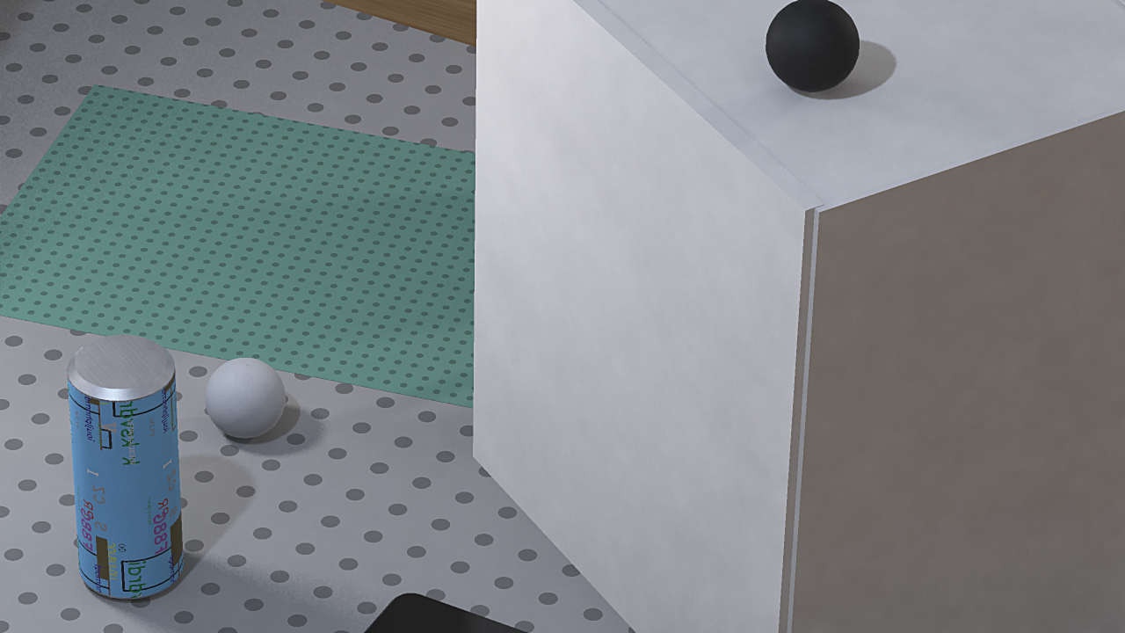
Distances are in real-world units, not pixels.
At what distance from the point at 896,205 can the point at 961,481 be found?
0.600 ft

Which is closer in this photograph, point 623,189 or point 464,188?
point 623,189

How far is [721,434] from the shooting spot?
200.3cm

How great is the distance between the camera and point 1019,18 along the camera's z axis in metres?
2.001

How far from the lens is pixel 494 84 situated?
6.913 ft

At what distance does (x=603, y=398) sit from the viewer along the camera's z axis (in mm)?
2103

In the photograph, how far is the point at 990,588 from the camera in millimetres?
2072

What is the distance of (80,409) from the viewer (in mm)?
2096

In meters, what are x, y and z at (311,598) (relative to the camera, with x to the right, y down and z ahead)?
(-0.127, 0.143, 2.167)

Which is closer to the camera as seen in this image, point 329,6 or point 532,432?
point 532,432

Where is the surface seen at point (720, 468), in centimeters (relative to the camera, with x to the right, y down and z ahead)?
(7.4, 7.2, 201.4)

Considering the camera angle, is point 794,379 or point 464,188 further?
point 464,188

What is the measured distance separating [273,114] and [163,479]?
44.9 cm

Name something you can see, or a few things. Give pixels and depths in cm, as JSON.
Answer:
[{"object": "ball", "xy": [812, 45], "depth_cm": 191.8}]

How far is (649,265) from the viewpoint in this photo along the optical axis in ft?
6.618

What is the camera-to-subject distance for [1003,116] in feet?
6.343

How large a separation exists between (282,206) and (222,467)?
0.243 meters

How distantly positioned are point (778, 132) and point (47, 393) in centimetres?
54.9
